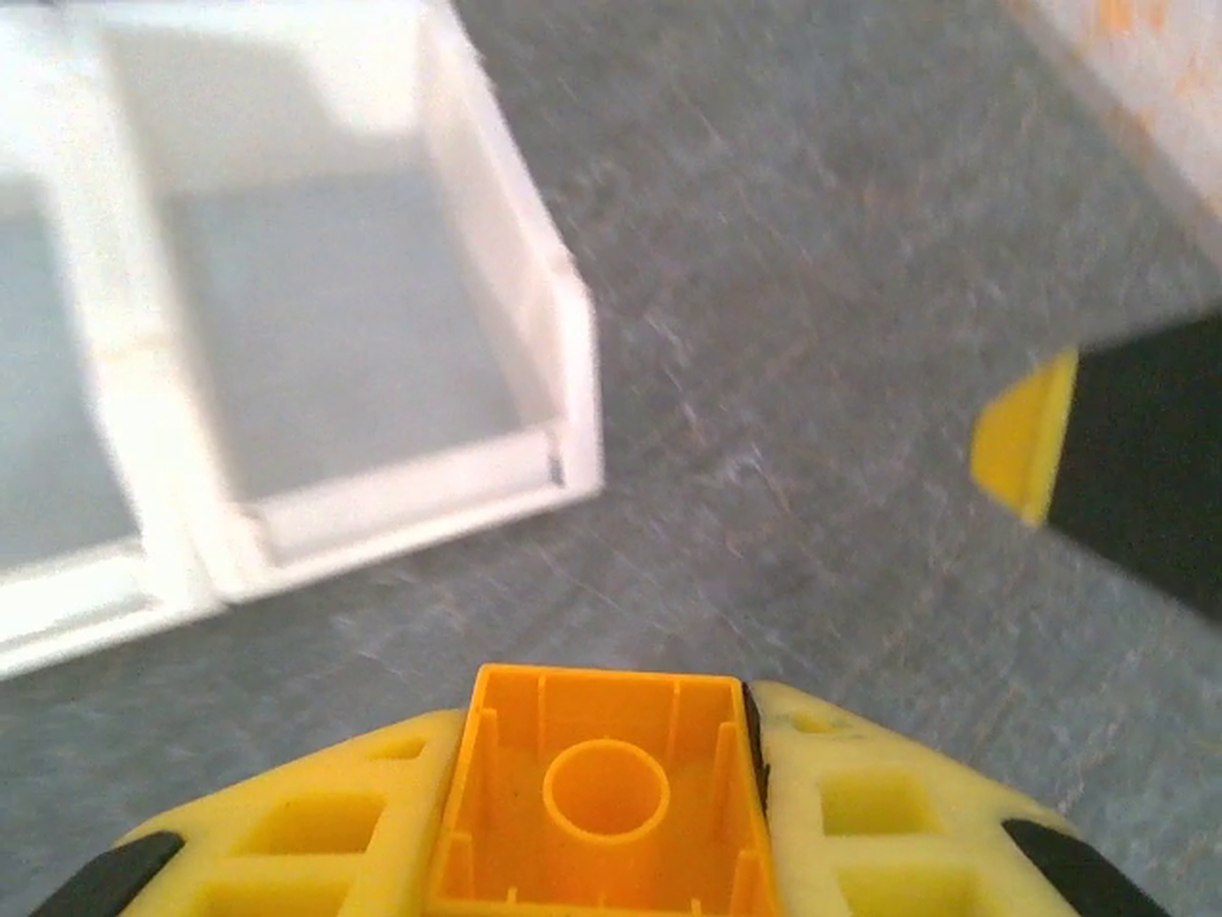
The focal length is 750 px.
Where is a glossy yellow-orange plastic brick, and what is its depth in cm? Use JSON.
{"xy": [604, 793], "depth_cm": 7.3}
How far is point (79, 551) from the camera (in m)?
0.232
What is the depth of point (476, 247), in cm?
27.9
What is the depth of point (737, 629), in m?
0.277
